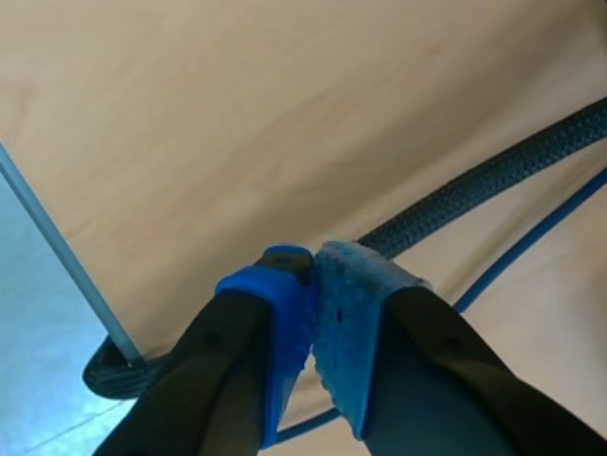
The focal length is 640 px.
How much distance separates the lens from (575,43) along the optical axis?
266mm

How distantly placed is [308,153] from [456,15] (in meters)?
0.079

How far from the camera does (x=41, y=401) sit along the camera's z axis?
1.075m

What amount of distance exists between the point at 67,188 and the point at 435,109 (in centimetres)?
15.5

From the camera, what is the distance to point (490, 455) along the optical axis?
76 mm

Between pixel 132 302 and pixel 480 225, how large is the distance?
0.156 meters

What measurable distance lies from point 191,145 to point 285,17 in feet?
0.206

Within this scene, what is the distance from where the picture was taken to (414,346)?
9.4cm

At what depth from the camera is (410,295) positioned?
0.106 metres

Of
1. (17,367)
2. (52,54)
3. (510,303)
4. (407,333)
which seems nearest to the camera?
(407,333)

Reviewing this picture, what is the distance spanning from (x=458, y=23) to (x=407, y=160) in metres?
0.057

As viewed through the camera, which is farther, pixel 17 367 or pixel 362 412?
pixel 17 367

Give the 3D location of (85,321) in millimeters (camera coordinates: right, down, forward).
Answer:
(-363, 156, 1038)

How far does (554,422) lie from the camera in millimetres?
76

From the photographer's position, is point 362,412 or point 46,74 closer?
point 362,412

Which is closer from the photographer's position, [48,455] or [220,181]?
[220,181]

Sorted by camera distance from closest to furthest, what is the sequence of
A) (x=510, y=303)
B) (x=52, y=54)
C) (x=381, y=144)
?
(x=52, y=54) → (x=381, y=144) → (x=510, y=303)

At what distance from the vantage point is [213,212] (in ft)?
0.885

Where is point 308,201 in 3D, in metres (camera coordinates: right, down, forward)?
(0.002, -0.011, 0.273)

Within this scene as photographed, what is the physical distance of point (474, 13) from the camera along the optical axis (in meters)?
0.259

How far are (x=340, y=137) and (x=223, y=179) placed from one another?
0.169ft

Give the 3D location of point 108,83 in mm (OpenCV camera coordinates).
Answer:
(-77, -57, 250)

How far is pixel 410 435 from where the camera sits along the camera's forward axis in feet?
0.319
